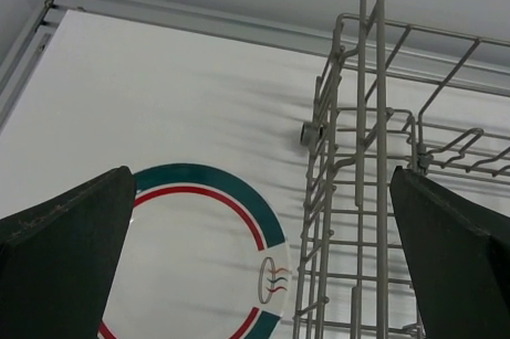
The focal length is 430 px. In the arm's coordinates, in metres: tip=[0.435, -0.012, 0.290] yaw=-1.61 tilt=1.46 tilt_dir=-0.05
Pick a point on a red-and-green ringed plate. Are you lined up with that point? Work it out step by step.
Red-and-green ringed plate: at (198, 302)
Where the gripper would land if it went straight down: (229, 321)
Error right in the picture ~ -0.028 m
Error up in the picture ~ 0.016 m
Picture right, in the arm's axes = (cos(yaw), sin(yaw)) = (cos(-1.61), sin(-1.61)) = (-0.039, -0.999)
Picture up, in the arm's axes = (-sin(yaw), cos(yaw)) = (0.999, -0.039)
Move = error right * picture right + error up * picture up = -0.028 * (-0.039, -0.999) + 0.016 * (0.999, -0.039) = (0.017, 0.027) m
Target = tip + move = (0.435, -0.012) + (0.017, 0.027) = (0.452, 0.015) m
Distance to move = sqrt(0.017**2 + 0.027**2) = 0.032 m
Lined up (within 0.02 m)? 0.032 >= 0.02, so no
